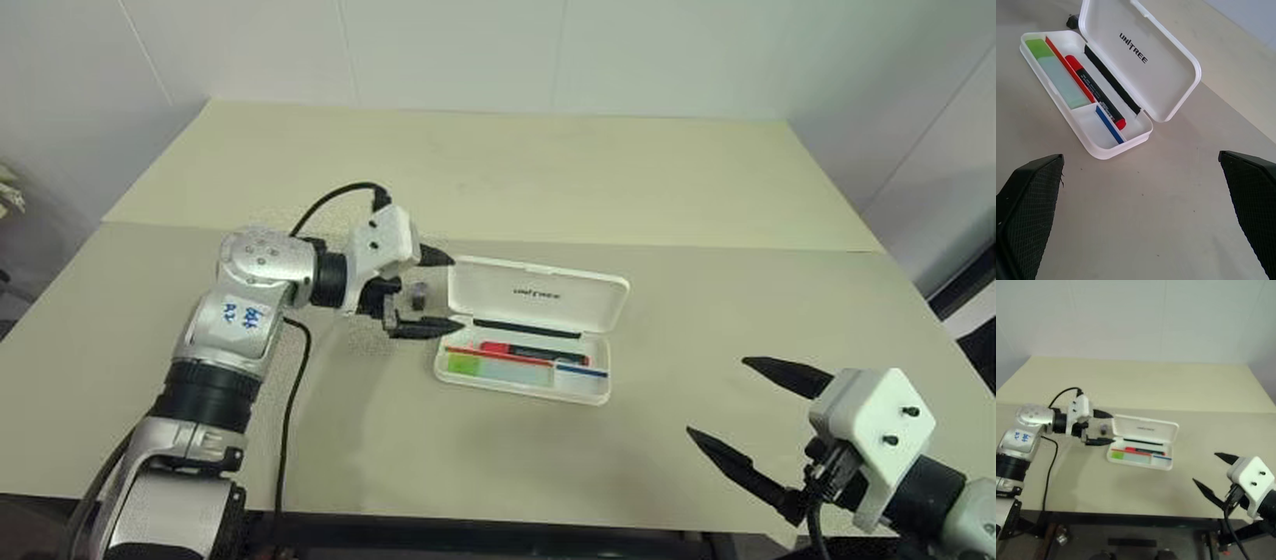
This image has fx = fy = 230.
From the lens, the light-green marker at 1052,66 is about 0.285 metres away.
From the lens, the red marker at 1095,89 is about 0.283 metres away.
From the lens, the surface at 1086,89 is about 0.280 metres away.
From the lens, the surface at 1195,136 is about 0.323 metres away.
